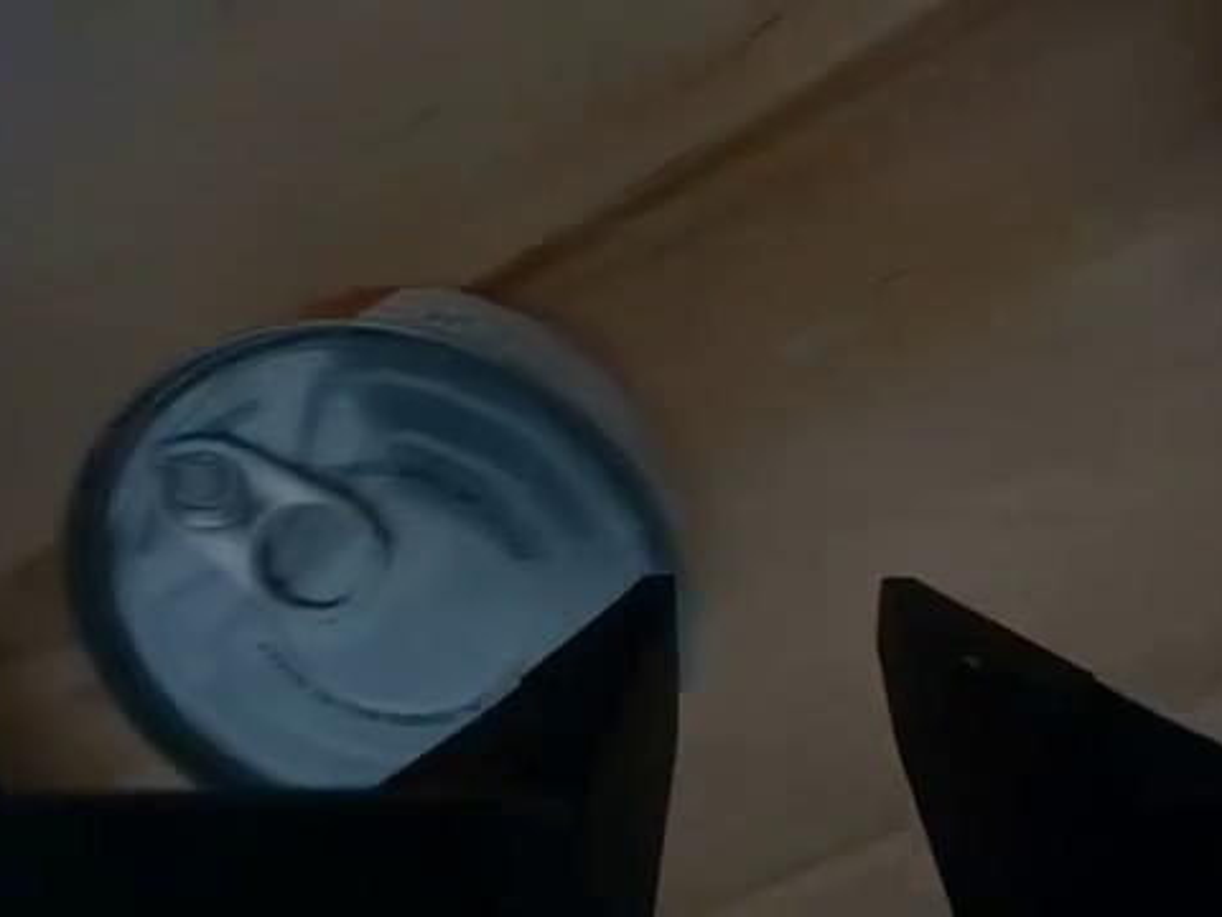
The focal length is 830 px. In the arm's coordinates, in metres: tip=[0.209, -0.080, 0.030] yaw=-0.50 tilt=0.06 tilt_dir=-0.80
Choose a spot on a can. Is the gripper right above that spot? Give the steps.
Can: pixel (367, 513)
Going straight down, the gripper lands at: (758, 502)
Offset right in the picture ≈ -0.066 m
Offset up in the picture ≈ 0.000 m
Picture right, in the arm's axes = (cos(yaw), sin(yaw)) = (cos(-0.50), sin(-0.50)) = (0.878, -0.479)
Picture up, in the arm's axes = (-sin(yaw), cos(yaw)) = (0.479, 0.878)
Move = offset right * picture right + offset up * picture up = -0.066 * (0.878, -0.479) + 0.000 * (0.479, 0.878) = (-0.058, 0.032) m
New position = tip + move = (0.209, -0.080) + (-0.058, 0.032) = (0.151, -0.048) m
Length of the move = sqrt((-0.058)^2 + 0.032^2) = 0.066 m
Lined up (within 0.02 m)? 0.066 >= 0.02, so no
